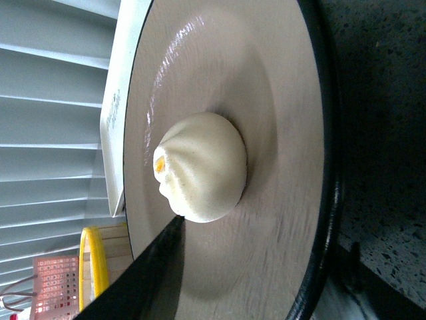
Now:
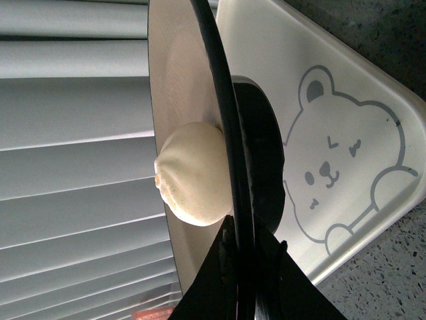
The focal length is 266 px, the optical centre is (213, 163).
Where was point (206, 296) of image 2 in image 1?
on the gripper
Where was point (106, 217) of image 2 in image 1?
[22, 135]
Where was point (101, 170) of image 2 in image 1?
[23, 83]
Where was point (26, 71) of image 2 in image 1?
out of view
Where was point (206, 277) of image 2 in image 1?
on the gripper
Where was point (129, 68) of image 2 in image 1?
out of view
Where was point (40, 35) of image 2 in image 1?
out of view
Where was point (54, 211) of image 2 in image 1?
out of view
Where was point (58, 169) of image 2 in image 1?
out of view
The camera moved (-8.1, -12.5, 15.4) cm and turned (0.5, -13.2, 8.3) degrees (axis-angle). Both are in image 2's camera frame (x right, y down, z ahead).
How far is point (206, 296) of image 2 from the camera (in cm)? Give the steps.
In image 1: it moves with the camera, so can't triangulate
Estimated depth: about 6.1 cm
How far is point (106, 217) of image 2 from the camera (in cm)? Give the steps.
In image 1: (22, 135)
Lens distortion: small
With the camera's turn undone = (22, 135) rotated by (-0.5, 13.2, -8.3) degrees = (101, 161)
Shift in y = 161 - 217 = -56 px
Pixels from centre = 161 - 163 = -2 px
Depth = (focal length * move down - pixels from centre * move ahead) / shift = (266 * (-12.5) - (-2) * 15.4) / (-56) = (-3325 - (-30.8)) / (-56) = -3294.2 / (-56) = 58.8 cm
